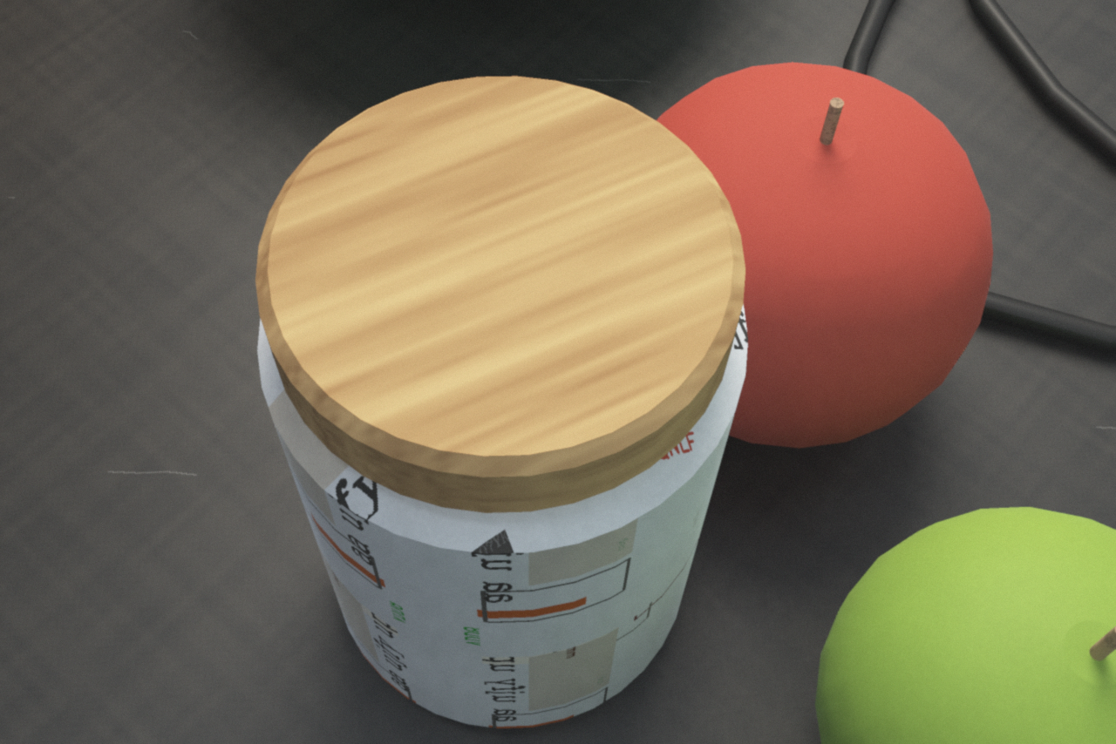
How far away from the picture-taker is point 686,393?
169 mm

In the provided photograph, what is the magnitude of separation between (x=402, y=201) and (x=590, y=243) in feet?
0.090

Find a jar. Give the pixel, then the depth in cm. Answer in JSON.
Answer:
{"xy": [504, 385], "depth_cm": 16.8}

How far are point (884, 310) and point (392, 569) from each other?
4.13 inches

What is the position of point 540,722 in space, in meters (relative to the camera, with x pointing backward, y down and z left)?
(-0.253, 0.069, 0.003)

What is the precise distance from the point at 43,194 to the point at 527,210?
193 mm

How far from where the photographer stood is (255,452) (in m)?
0.291

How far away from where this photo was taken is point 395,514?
17.8cm

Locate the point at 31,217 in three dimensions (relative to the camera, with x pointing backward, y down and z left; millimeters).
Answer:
(-323, -39, 132)

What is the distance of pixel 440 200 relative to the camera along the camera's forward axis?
183 mm

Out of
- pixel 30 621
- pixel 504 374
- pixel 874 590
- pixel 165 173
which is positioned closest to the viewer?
pixel 504 374

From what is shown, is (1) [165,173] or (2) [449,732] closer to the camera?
(2) [449,732]

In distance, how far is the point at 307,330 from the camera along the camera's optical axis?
0.171 m

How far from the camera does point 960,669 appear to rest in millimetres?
204

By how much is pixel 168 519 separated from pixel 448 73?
0.143m

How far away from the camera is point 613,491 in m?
0.178

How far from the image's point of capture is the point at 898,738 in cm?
20.7

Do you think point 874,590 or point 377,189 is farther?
point 874,590
